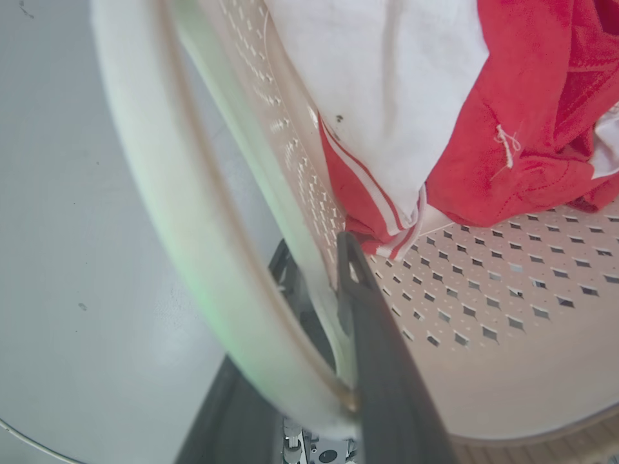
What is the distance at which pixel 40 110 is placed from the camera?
1.280 ft

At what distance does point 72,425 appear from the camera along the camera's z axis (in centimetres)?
52.6

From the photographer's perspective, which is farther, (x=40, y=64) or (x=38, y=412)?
(x=38, y=412)

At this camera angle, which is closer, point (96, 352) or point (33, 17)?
point (33, 17)

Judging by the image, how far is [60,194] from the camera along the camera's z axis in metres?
0.421

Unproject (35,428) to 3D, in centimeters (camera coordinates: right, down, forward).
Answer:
(-44.6, 31.9, 52.0)

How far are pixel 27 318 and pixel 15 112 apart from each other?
288 mm

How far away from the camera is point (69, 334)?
0.484 metres

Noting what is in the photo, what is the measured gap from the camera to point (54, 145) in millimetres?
402

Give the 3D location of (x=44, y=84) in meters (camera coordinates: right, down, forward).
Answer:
(-0.321, -0.179, 0.382)

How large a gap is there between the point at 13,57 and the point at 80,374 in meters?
0.450

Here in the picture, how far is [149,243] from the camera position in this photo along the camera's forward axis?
0.443 meters

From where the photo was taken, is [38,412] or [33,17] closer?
[33,17]

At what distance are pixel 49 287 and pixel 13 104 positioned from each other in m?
0.246

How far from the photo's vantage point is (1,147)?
400 mm

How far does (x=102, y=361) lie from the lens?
0.500 meters

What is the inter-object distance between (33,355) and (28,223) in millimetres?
210

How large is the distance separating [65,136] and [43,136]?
0.089ft

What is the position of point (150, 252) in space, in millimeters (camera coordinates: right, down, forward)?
(-217, 29, 447)

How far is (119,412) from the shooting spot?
52.1 centimetres

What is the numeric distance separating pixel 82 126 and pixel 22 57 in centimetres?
10.2
